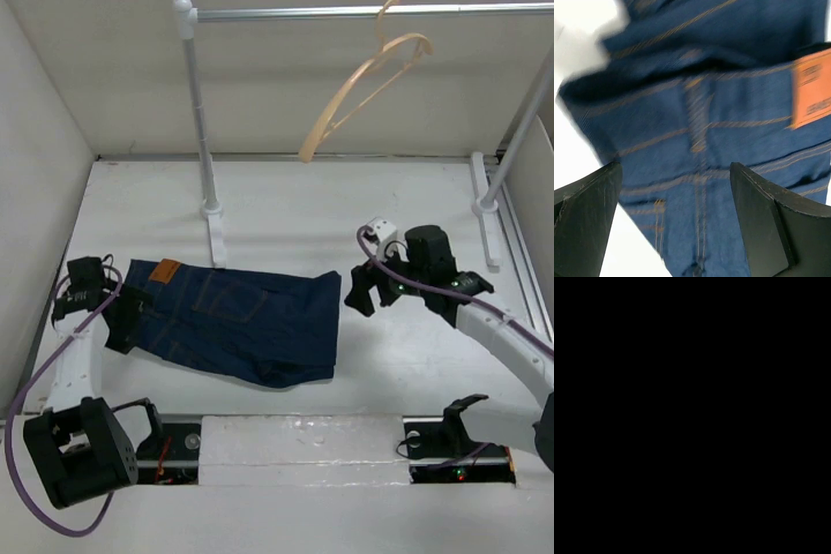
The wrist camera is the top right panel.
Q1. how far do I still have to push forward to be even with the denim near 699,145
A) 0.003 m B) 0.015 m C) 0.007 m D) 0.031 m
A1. D)

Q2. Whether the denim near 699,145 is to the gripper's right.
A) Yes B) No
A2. A)

